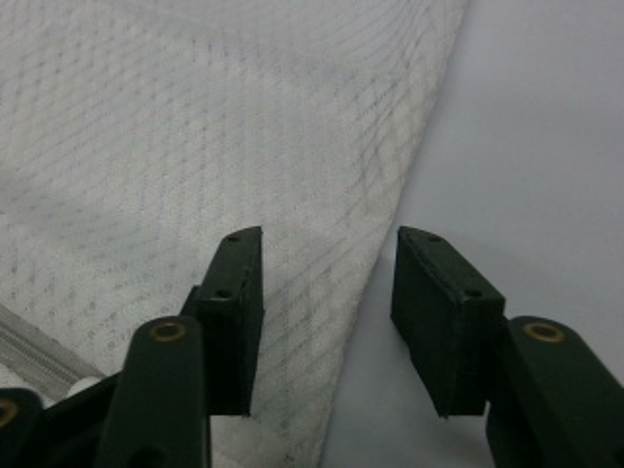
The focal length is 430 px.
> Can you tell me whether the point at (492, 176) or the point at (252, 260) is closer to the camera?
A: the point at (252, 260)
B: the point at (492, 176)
A
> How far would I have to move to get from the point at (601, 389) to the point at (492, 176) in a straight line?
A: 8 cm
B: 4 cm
A
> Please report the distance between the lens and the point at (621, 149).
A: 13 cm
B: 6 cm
A
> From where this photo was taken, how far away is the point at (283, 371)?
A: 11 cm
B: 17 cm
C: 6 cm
A
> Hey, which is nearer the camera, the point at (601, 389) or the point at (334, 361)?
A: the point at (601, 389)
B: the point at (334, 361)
A
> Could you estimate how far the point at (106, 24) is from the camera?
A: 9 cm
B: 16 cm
B
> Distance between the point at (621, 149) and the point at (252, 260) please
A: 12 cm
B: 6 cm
A
